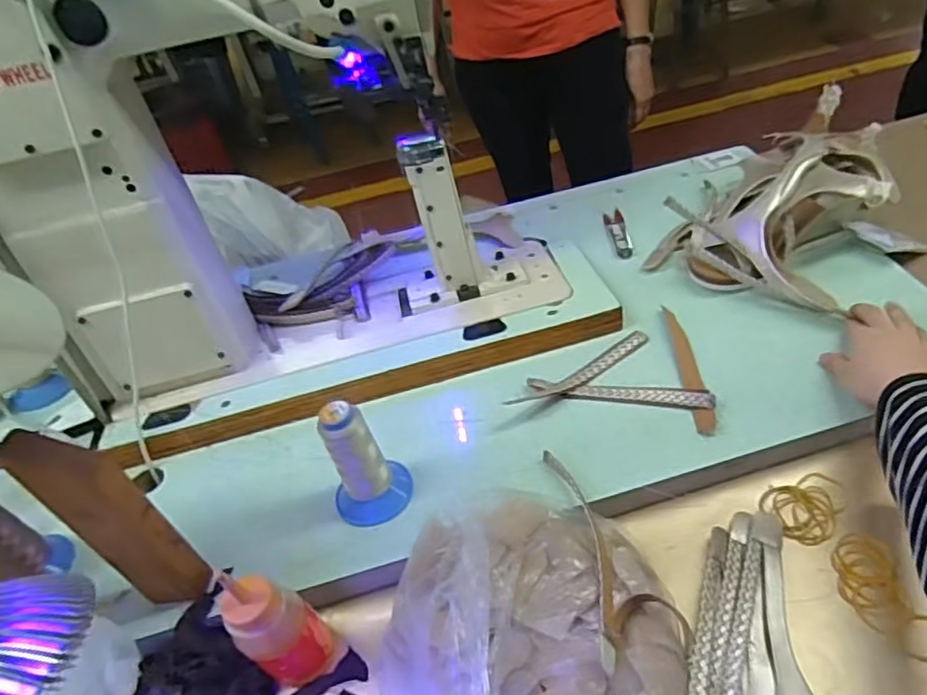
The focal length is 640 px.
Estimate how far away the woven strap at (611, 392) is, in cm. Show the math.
Edge pixels: (523, 391), (715, 400)
Physical size ≈ 18.9 cm
Size in pixels = √((715 - 523)² + (400 - 391)²) = 192 px
Distance = focal length × physical size / size in pixels = 640 × 18.9 / 192 = 63.0 cm
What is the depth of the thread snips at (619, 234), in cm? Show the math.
Edge pixels: (610, 212), (629, 258)
Physical size ≈ 6.5 cm
Size in pixels = √((629 - 610)² + (258 - 212)²) = 50 px
Distance = focal length × physical size / size in pixels = 640 × 6.5 / 50 = 83.2 cm
